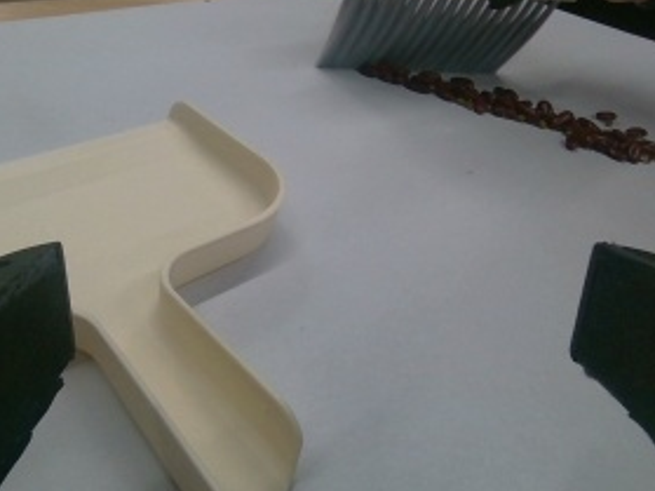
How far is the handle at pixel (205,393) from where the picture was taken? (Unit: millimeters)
Roughly 143 millimeters
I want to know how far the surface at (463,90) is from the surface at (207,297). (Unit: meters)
Roughly 0.259 meters
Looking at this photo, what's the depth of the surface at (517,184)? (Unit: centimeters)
Roughly 27.7 centimeters
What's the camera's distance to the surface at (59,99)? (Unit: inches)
Roughly 9.9 inches
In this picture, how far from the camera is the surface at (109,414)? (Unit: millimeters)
Roughly 132 millimeters
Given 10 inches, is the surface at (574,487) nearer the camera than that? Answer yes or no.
Yes
